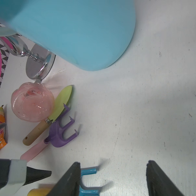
The distance between the camera and the surface at [108, 178] comes out to 18.0 centimetres.
The camera sees the purple fork at [60, 134] at a depth of 26.2 centimetres.
The distance of the surface at [92, 21] from the purple fork at [60, 134] is about 22.3 centimetres.
The surface at [139, 66] appears at a camera distance of 19.8 centimetres.
The surface at [92, 21] has a depth from the camera of 14.0 centimetres.
Between the surface at [97, 140] and the surface at [47, 78], the more distant from the lens is the surface at [47, 78].
The estimated distance from the surface at [76, 11] to the surface at [118, 164] is 20.6 centimetres.
